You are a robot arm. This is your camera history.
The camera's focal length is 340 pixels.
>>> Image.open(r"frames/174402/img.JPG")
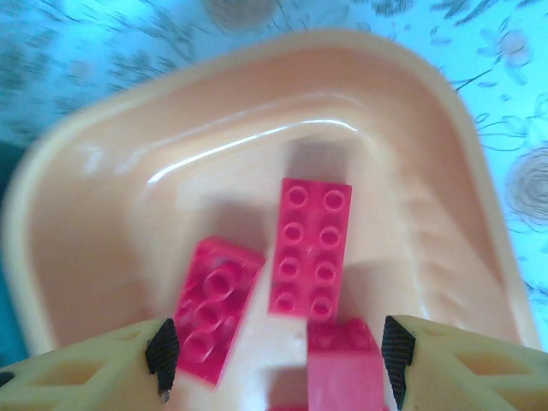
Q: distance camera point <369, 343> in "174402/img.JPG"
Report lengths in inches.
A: Roughly 5.7 in.
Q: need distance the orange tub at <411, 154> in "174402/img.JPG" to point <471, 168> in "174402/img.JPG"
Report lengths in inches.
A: Roughly 1.7 in.
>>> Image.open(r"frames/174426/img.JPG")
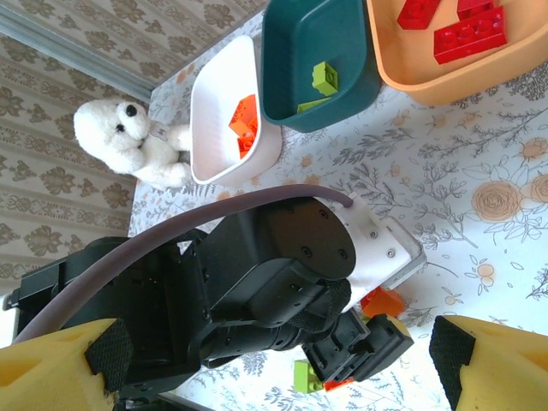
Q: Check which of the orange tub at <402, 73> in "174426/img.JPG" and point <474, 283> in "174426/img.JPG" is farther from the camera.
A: The orange tub at <402, 73> in "174426/img.JPG".
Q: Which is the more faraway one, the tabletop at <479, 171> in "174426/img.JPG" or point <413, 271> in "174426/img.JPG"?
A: The tabletop at <479, 171> in "174426/img.JPG".
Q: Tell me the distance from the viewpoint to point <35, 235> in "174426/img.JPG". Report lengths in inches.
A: Roughly 28.4 in.
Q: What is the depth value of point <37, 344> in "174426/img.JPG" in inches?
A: Roughly 2.9 in.
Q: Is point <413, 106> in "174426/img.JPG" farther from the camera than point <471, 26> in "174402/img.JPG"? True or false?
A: True.
